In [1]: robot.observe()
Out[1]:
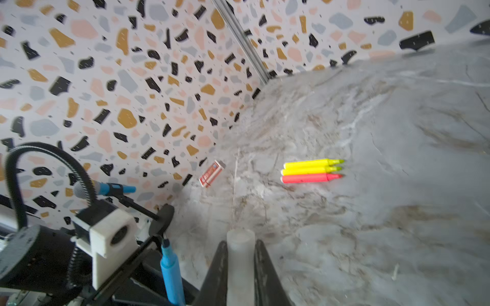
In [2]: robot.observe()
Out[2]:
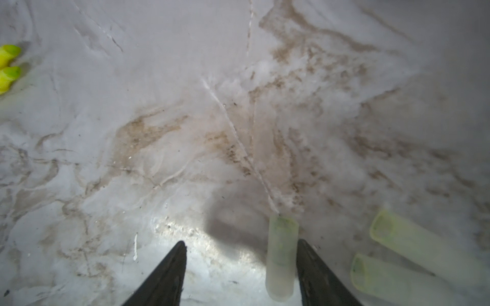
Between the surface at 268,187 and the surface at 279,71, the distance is 6.1 cm.
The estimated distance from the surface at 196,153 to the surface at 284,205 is 6.1 cm.
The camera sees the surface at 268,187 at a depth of 9.9 cm.
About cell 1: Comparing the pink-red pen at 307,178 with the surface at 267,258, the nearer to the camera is the surface at 267,258.
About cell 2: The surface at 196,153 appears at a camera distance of 10.8 cm.
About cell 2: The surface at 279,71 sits 9.5 cm from the camera.
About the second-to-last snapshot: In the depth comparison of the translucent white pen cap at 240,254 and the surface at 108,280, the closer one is the translucent white pen cap at 240,254.
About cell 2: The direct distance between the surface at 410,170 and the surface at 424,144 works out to 1.3 cm.
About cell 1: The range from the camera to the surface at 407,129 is 29.1 cm.
